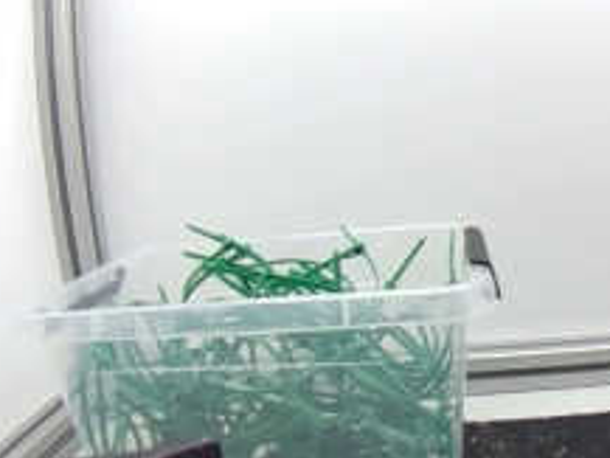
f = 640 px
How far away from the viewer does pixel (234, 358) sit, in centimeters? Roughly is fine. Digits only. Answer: 34
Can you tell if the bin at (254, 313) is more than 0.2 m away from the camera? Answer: yes
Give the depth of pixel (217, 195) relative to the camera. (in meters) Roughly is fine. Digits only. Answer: 0.63
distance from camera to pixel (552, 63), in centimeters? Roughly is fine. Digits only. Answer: 54
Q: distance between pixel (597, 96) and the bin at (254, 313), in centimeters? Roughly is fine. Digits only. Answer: 41
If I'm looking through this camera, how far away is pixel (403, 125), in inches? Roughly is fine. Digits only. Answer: 23
